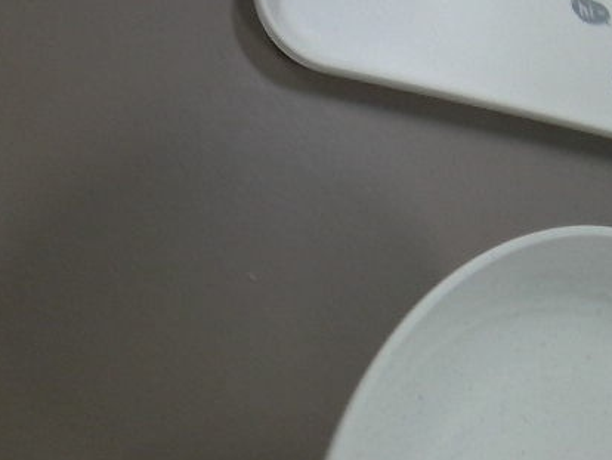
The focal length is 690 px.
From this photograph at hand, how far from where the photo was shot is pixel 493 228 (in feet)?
1.121

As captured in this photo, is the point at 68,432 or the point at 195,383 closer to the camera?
the point at 68,432

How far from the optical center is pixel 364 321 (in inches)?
11.84

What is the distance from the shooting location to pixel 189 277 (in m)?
0.271

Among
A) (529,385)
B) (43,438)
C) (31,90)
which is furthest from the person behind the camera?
(31,90)

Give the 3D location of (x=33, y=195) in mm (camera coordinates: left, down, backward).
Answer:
(102, -13, -252)

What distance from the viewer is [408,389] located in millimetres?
186

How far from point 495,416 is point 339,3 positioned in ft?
0.691

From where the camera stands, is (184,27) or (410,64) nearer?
(184,27)

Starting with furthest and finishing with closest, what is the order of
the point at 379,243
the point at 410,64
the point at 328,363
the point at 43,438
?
the point at 410,64 > the point at 379,243 > the point at 328,363 > the point at 43,438

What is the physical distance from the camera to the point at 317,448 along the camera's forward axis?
0.913 ft

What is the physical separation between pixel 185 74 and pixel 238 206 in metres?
0.060

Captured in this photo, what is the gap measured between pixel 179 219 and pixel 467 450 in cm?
14.2

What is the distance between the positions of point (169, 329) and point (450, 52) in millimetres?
198

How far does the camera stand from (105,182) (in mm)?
265

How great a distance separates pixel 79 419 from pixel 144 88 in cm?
13.4

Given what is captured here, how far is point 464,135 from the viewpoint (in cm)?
34.7

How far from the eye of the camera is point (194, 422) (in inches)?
10.20

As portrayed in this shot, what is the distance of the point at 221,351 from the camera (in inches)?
10.63

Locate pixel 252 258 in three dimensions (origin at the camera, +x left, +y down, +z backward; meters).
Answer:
(0.022, 0.012, -0.284)

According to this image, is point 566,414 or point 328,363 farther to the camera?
point 328,363

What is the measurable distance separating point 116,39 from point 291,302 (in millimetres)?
130

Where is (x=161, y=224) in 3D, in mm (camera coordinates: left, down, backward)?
(57, -2, -271)
